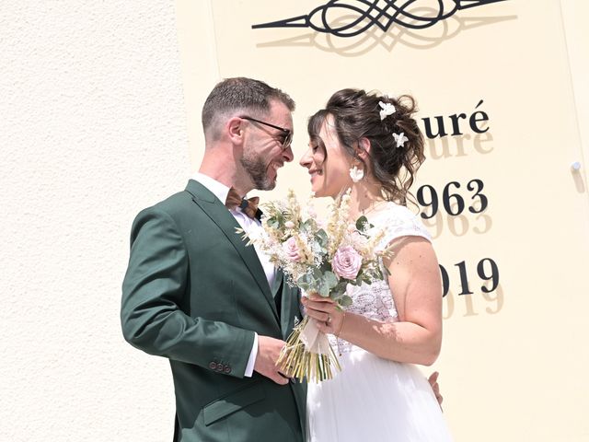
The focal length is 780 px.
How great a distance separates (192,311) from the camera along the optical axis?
2852mm

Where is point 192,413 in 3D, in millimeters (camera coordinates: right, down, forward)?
(-368, 698, 2828)

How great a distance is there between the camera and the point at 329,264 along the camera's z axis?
2.66 m

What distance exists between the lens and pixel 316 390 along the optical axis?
3164 millimetres

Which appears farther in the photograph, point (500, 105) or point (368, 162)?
point (500, 105)

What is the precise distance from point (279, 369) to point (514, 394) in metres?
2.11

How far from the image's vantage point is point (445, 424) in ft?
10.2

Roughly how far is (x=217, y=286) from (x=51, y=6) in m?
2.57

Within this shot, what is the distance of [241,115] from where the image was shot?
3.39 meters

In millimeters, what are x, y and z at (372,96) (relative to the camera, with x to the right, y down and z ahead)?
(329, -528, 3309)

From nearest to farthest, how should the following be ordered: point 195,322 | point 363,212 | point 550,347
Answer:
point 195,322 < point 363,212 < point 550,347

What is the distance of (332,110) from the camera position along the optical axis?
3.33m

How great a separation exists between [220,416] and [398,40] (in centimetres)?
273

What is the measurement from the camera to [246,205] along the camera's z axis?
322cm

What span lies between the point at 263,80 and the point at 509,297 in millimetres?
1891

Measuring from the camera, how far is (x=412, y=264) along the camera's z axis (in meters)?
3.00

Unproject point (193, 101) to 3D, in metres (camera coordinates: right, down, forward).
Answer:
(-0.58, -0.69, 4.52)

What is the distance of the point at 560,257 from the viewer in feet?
14.8

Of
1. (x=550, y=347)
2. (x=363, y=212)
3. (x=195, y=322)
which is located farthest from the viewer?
(x=550, y=347)

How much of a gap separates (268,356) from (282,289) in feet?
1.16

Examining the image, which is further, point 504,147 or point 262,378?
point 504,147

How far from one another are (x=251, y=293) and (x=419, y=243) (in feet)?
2.23

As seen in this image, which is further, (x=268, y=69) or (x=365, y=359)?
(x=268, y=69)
